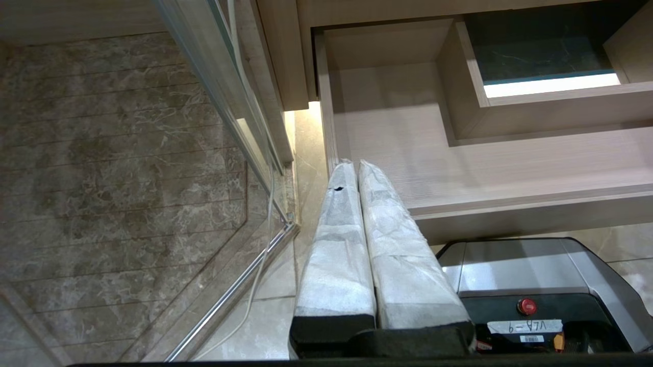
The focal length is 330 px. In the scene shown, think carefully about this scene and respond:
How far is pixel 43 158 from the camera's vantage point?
947mm

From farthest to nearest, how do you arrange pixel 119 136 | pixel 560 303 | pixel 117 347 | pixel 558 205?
pixel 119 136, pixel 117 347, pixel 560 303, pixel 558 205

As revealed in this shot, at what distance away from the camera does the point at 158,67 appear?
1047 mm

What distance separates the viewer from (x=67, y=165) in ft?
3.07

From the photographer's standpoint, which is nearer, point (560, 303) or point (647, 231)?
point (560, 303)

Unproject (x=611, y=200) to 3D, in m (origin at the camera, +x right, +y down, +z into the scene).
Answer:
(0.352, 0.011, 0.403)

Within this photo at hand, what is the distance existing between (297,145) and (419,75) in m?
0.40

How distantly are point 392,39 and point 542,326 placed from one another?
58.5cm

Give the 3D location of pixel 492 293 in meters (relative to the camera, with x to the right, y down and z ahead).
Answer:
(0.290, 0.179, 0.572)

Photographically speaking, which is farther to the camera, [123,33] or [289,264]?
[123,33]

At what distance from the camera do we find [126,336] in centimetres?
76.4

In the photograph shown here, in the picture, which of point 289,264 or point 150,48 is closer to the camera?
point 289,264

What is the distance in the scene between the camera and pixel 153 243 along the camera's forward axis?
83.8 cm

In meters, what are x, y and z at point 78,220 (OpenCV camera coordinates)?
(-0.651, 0.078, 0.869)

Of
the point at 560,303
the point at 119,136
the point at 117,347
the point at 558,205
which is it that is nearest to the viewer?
the point at 558,205

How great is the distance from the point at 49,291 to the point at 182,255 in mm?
336

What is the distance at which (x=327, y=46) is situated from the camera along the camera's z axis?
0.64 meters

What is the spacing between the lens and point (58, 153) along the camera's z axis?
3.120 ft

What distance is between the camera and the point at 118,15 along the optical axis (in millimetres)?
1029

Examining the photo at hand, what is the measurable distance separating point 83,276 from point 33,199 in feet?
0.94

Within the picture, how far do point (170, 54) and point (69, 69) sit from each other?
0.33 meters

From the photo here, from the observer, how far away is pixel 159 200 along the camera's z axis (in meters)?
0.89

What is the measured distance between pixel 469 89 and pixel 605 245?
1.989 feet
